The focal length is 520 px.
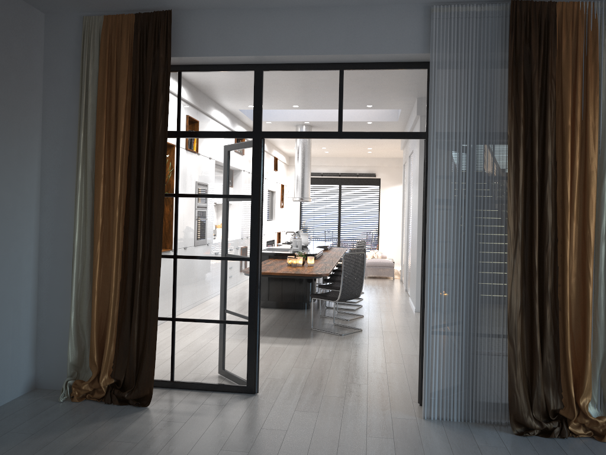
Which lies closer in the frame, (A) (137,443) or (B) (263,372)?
(A) (137,443)

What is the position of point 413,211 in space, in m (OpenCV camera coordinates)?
(1.90, -0.03, 8.97)

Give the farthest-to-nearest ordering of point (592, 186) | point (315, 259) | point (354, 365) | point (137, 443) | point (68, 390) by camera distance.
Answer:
point (315, 259) > point (354, 365) > point (68, 390) > point (592, 186) > point (137, 443)

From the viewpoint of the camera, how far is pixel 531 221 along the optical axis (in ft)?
12.1

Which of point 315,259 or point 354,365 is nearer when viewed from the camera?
point 354,365

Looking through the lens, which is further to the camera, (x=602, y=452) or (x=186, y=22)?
(x=186, y=22)

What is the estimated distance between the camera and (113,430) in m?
3.52

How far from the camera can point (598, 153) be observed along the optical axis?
146 inches

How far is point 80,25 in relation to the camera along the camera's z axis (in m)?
4.28

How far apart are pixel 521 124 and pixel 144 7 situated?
9.83 ft

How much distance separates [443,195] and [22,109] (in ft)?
10.8

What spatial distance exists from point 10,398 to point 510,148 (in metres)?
4.16

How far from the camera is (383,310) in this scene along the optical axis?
832cm

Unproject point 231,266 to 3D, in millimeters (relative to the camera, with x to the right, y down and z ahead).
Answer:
(-593, 438, 4329)

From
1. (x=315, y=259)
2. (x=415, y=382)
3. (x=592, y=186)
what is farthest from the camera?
(x=315, y=259)

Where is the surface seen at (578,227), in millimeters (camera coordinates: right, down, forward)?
(1943, 95, 3700)

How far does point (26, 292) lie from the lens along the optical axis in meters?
4.17

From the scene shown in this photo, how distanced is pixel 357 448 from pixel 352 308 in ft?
16.7

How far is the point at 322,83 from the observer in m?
4.24

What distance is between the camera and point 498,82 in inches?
151

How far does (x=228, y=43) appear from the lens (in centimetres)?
412

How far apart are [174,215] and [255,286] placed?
90 cm

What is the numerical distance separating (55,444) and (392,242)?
14.0 m
